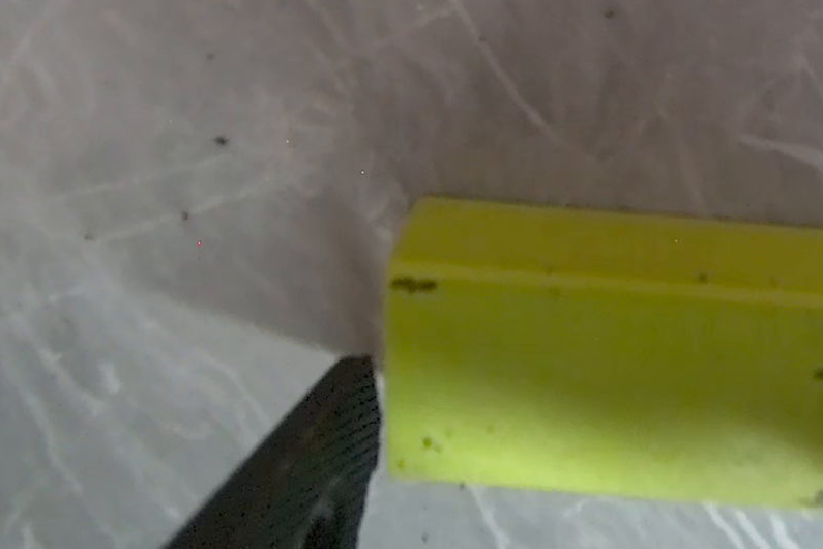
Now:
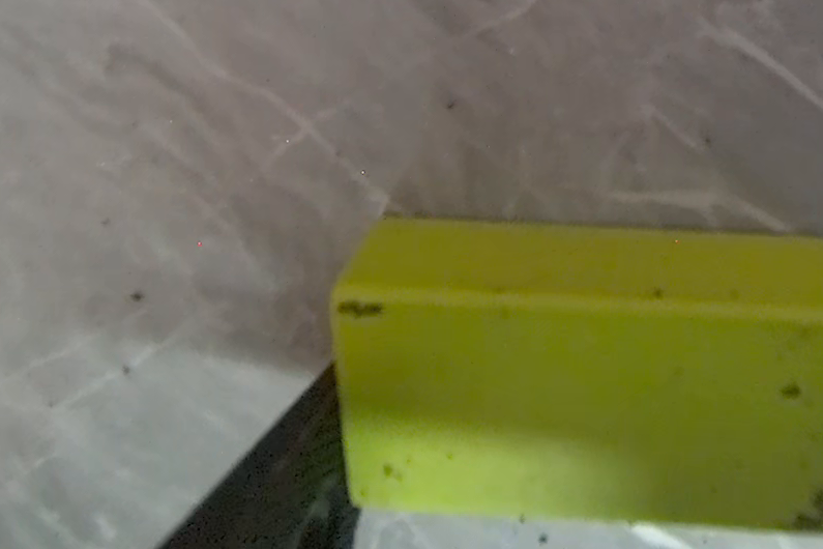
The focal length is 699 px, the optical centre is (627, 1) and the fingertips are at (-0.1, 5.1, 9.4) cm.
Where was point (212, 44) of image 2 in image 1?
out of view
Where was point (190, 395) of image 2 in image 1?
[248, 255]
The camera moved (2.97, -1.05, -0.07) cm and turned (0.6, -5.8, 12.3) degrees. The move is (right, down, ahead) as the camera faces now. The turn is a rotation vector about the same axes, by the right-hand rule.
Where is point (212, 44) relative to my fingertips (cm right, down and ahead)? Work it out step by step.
In image 1: out of view, so can't triangulate
Estimated depth ≈ 8.9 cm
Right of the camera = (x − centre x) × depth / focal length = (212 − 627) × 8.9 / 699 = -5.3 cm
Down from the camera = (y − centre y) × depth / focal length = (44 − 1) × 8.9 / 699 = 0.5 cm
Offset = (right, down, depth) − fingertips = (-5.3, 0.5, 8.9) − (-0.1, 5.1, 9.4) = (-5.2, -4.6, -0.5) cm
Is that point where the fingertips would close? no
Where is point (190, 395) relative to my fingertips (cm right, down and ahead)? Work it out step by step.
In image 1: (248, 255)
Lens distortion: small
Without the rotation = (248, 255) rotated by (-0.6, 5.8, -12.3) degrees = (393, 317)
Shift in x = 393 − 190 = 203 px
Pixels from centre = 393 − 627 = -234 px
Depth = (focal length × move right − pixels from centre × move ahead) / shift = (699 × 2.97 − (-234) × (-0.07)) / 203 = (2076.03 − 16.38) / 203 = 2059.65 / 203 = 10.1 cm
Right of the camera ≈ -6.3 cm
Down from the camera ≈ 5.3 cm
Offset = (right, down, depth) − fingertips = (-6.3, 5.3, 10.1) − (-0.1, 5.1, 9.4) = (-6.2, 0.2, 0.7) cm
Is that point where the fingertips would close? no
